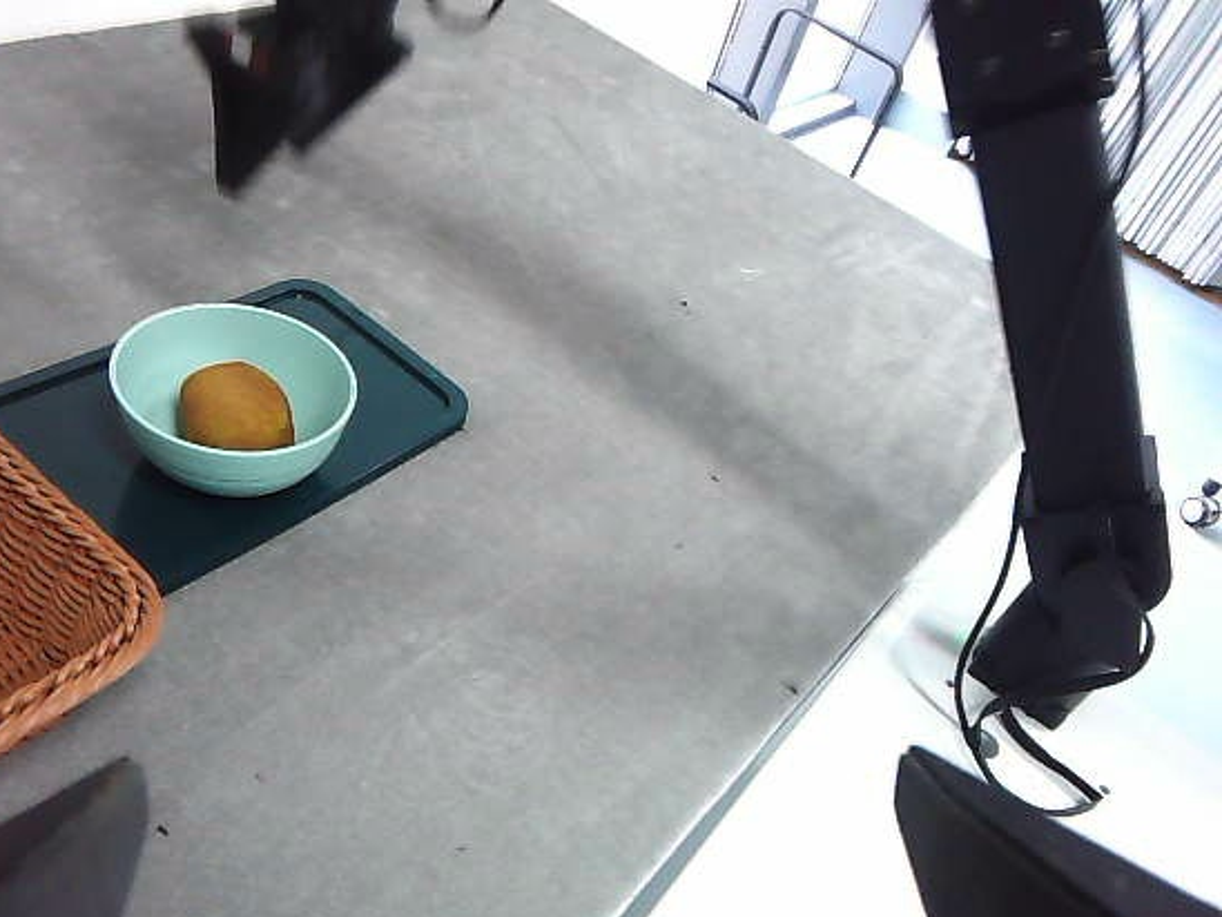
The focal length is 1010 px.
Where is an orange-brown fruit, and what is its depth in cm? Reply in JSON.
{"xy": [237, 409], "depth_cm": 51.6}
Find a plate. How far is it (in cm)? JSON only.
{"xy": [395, 404], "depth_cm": 62.1}
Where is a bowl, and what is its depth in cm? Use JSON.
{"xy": [275, 474], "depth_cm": 50.4}
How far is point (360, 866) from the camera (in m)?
0.419
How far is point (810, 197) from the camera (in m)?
0.977
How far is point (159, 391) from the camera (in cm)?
54.2
